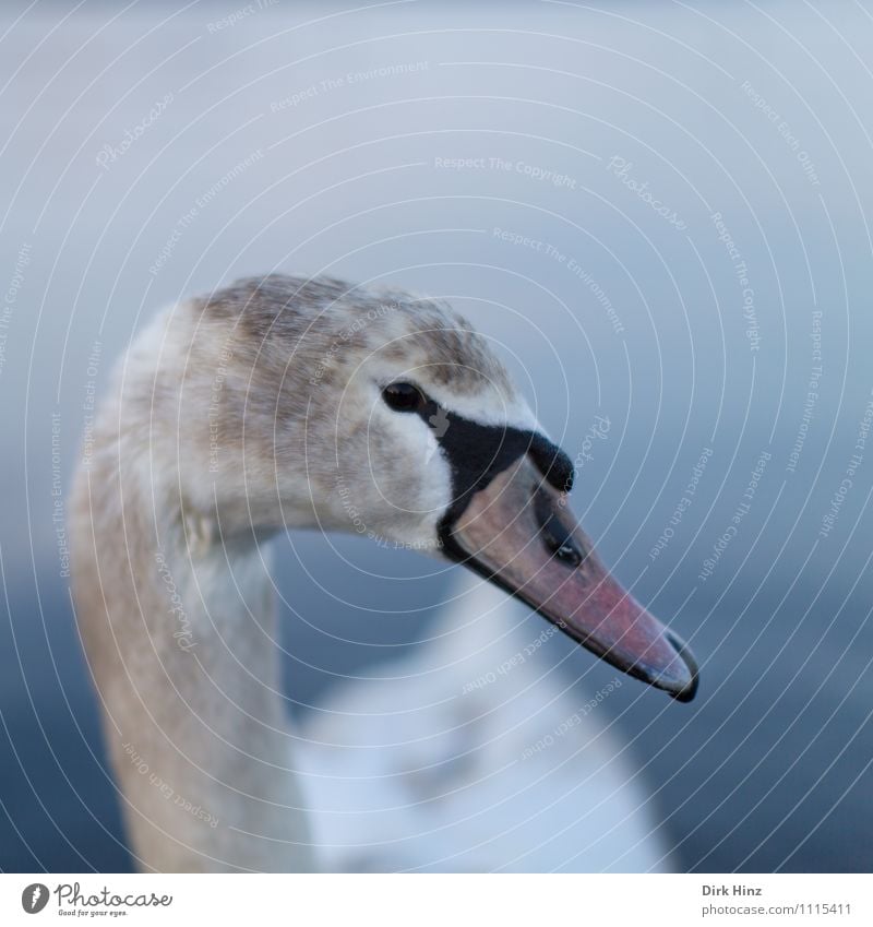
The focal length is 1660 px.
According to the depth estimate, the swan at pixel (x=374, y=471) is 18.8 inches from the camera.
